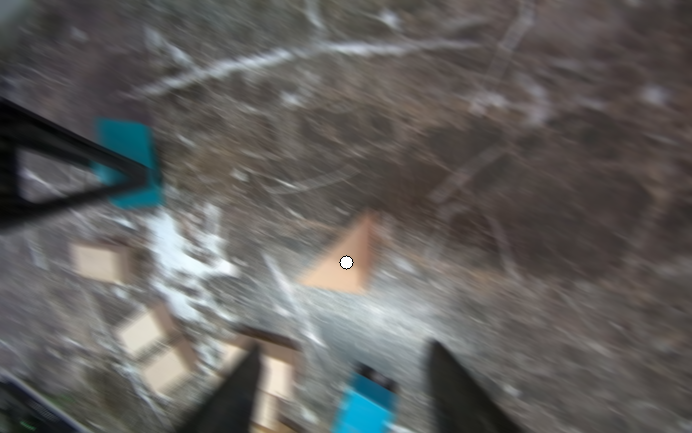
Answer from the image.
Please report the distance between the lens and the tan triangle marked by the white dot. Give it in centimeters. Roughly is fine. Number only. 13
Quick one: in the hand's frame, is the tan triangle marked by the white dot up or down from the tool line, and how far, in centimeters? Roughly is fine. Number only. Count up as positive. +1
